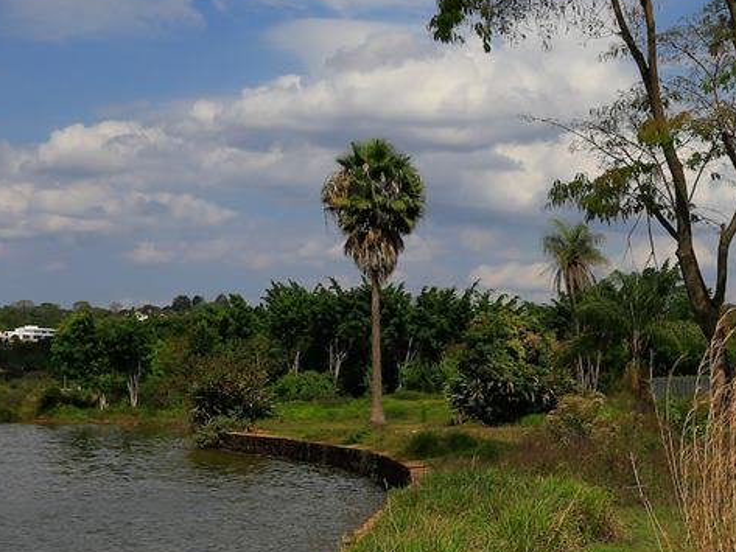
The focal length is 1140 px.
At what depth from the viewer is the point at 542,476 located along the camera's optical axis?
12.5 meters

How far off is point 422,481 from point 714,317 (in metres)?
4.62

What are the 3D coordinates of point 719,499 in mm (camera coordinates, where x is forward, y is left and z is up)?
(4821, -1525, -972)

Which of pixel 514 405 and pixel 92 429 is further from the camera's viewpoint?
pixel 92 429

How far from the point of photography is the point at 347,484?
21879mm

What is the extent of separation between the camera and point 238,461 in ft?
93.1

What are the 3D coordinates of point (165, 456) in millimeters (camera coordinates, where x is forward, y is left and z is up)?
(30590, 5334, -4789)

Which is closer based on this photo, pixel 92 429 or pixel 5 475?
pixel 5 475

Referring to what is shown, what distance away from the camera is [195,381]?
35.7 m

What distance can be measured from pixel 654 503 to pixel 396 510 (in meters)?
3.39

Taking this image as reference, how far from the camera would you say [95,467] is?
2676 centimetres

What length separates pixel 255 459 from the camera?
28.9m

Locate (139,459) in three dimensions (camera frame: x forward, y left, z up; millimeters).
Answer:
(29457, 5798, -4684)

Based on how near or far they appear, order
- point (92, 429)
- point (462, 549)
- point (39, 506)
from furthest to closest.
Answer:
point (92, 429)
point (39, 506)
point (462, 549)

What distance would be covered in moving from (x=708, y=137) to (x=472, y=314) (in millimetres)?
37086

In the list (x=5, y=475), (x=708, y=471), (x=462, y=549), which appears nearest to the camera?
(x=708, y=471)

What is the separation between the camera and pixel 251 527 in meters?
15.3

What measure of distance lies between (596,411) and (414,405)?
2338cm

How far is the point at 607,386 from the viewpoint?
37570mm

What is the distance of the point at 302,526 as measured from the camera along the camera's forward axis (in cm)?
1540

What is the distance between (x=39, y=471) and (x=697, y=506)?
22.7 meters

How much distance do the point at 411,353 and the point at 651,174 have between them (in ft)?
120

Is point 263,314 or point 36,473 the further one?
point 263,314
